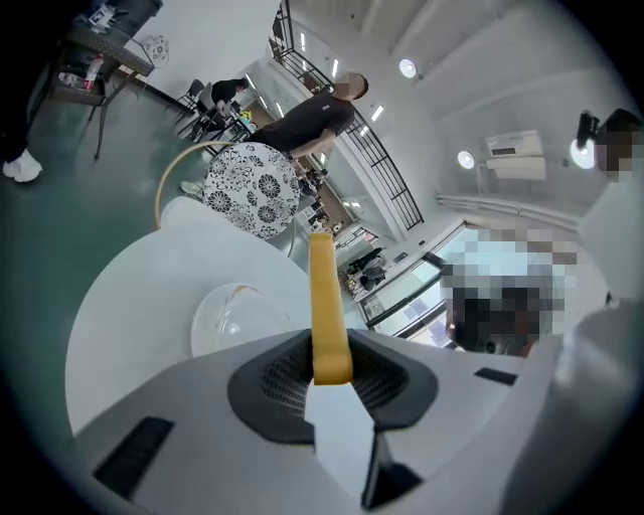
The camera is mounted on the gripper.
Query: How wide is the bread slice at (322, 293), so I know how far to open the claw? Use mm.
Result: 22 millimeters
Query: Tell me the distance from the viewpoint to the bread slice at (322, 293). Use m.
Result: 0.108 meters
